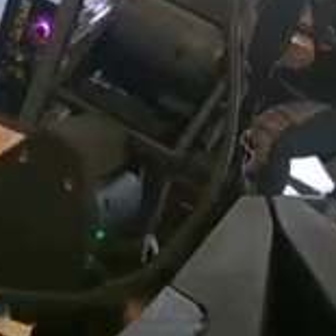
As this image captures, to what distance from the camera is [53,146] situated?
0.305 m

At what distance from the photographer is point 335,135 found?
2.262 meters

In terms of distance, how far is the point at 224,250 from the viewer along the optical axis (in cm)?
8.5

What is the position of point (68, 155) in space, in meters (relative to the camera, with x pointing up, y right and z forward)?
(0.006, -0.042, 0.304)

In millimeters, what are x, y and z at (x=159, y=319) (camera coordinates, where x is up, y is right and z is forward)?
(-14, -1, 69)

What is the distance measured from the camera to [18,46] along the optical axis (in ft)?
8.489

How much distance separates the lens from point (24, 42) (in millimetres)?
2575

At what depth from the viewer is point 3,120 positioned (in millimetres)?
2663

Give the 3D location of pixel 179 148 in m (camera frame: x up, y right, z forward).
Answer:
(0.010, 0.006, 0.351)

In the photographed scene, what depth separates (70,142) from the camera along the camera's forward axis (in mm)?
305

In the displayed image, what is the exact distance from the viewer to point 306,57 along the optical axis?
1986 mm

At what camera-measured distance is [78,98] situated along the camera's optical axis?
0.359 meters

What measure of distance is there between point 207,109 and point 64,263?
0.105 metres

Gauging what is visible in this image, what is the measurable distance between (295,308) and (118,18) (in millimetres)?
291
